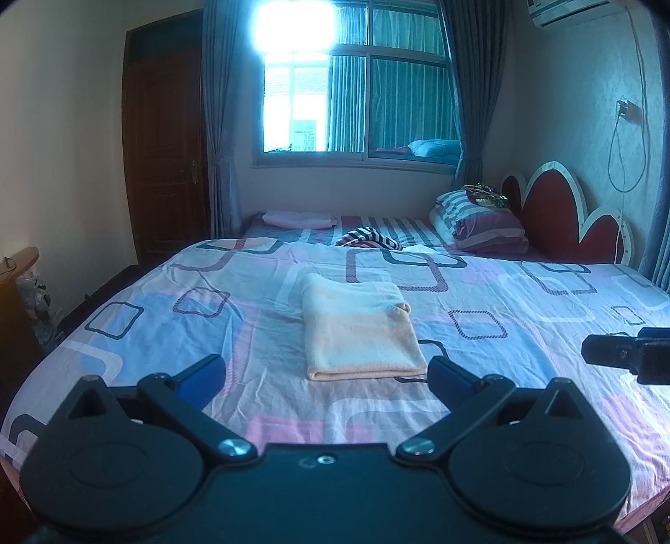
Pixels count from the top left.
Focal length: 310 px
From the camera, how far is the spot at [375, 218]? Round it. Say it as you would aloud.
two hundred twenty-seven centimetres
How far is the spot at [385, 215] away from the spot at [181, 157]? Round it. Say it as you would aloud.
one hundred sixty-nine centimetres
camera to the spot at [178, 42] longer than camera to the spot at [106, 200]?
no
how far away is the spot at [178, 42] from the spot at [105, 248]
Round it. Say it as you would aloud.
one hundred eighty-three centimetres
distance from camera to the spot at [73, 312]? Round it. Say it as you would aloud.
one hundred seventy-six centimetres
